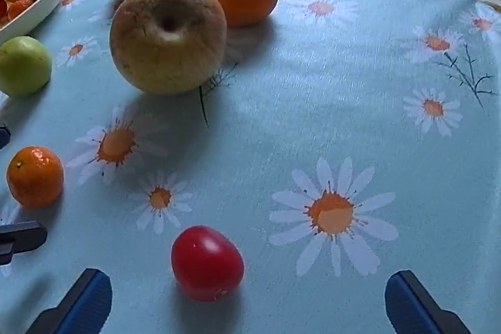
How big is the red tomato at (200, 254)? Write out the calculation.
True size: about 3.2 cm
Endpoints: (184, 229), (225, 294)
Apparent size = sqrt((225 - 184)^2 + (294 - 229)^2) = 77 px
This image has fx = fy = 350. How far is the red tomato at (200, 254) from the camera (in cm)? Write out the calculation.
Depth = focal length * true size / apparent size = 350 * 3.2 / 77 = 14.5 cm
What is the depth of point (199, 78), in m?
0.19
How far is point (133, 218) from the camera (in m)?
0.18
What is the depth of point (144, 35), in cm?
16.7
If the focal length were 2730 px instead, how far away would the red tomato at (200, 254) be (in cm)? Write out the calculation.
Depth = focal length * true size / apparent size = 2730 * 3.2 / 77 = 113.5 cm
